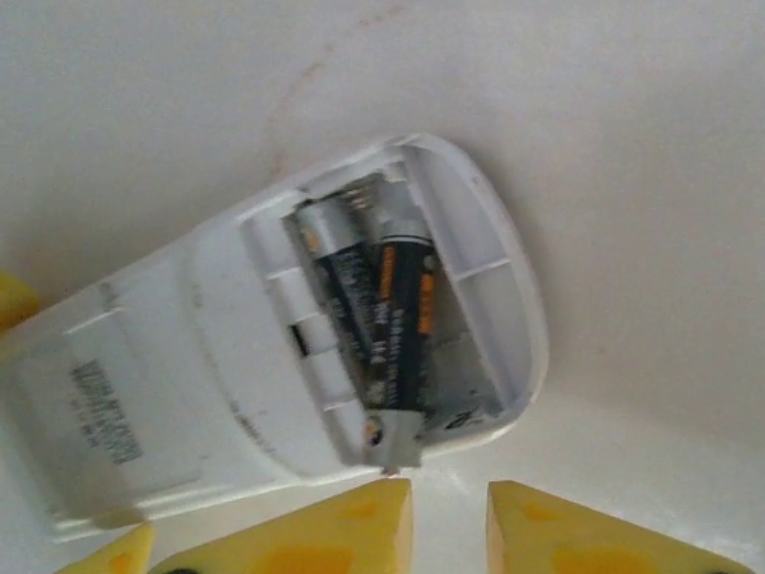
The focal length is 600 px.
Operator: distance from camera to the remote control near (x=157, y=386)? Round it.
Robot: 0.12 m
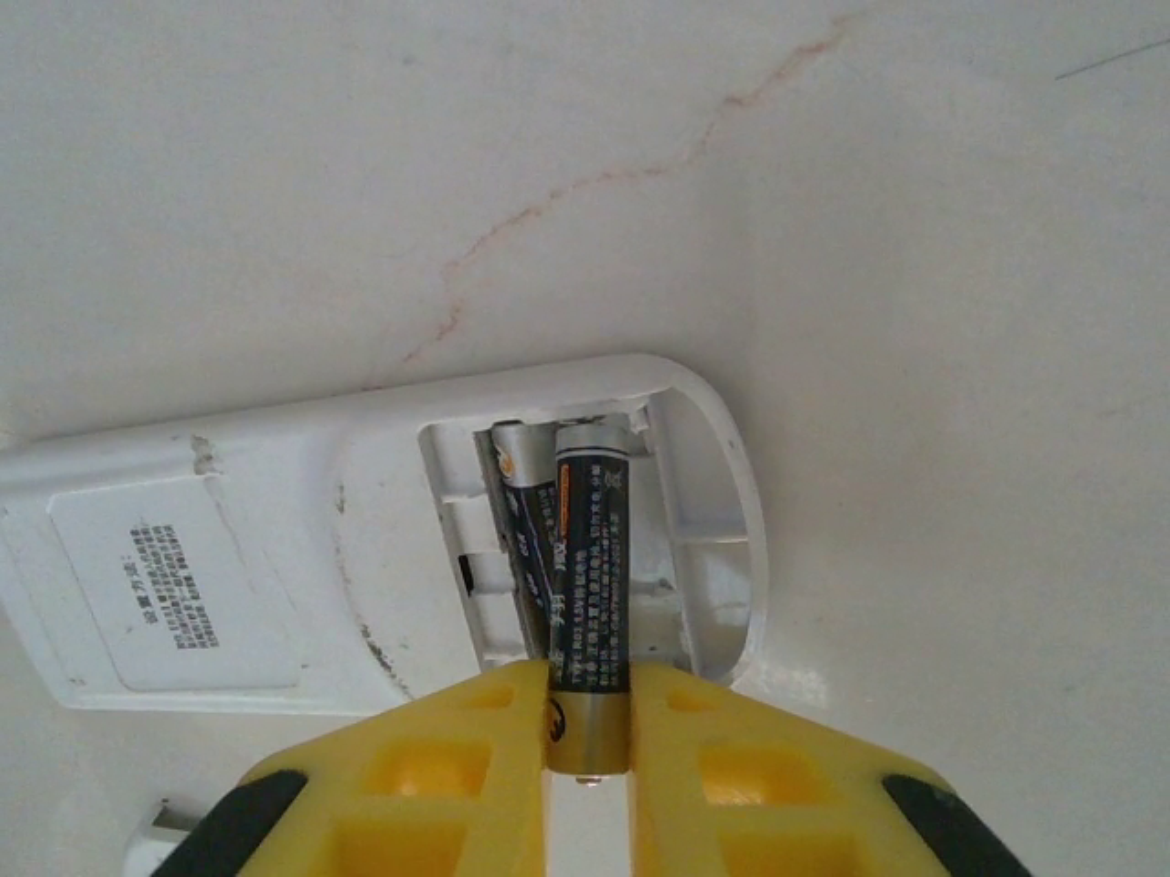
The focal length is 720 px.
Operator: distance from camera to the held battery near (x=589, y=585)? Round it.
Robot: 0.09 m
